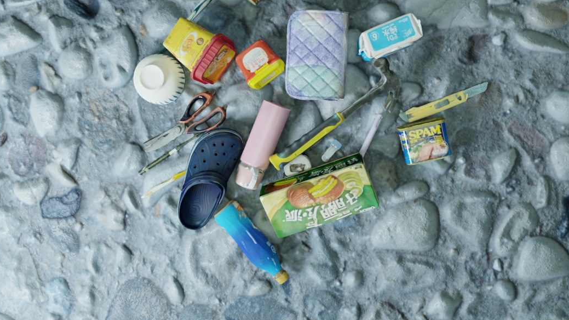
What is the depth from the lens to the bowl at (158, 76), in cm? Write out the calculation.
Edges: (132, 79), (185, 79)
Physical size across the view ≈ 11.9 cm
Size in pixels = 185 - 132 = 53 px
Focal length ≈ 500 px
Depth = focal length × physical size / size in pixels = 500 × 11.9 / 53 = 112.3 cm
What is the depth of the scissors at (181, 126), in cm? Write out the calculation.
Edges: (144, 150), (213, 94)
Physical size across the view ≈ 20.7 cm
Size in pixels = √((213 - 144)² + (150 - 94)²) = 89 px
Depth = focal length × physical size / size in pixels = 500 × 20.7 / 89 = 116.3 cm
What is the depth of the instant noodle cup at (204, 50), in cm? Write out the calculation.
Edges: (170, 31), (227, 68)
Physical size across the view ≈ 15.0 cm
Size in pixels = √((227 - 170)² + (68 - 31)²) = 68 px
Depth = focal length × physical size / size in pixels = 500 × 15.0 / 68 = 110.3 cm
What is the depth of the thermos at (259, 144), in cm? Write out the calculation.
Edges: (277, 104), (243, 187)
Physical size across the view ≈ 19.9 cm
Size in pixels = √((277 - 243)² + (187 - 104)²) = 90 px
Depth = focal length × physical size / size in pixels = 500 × 19.9 / 90 = 110.6 cm
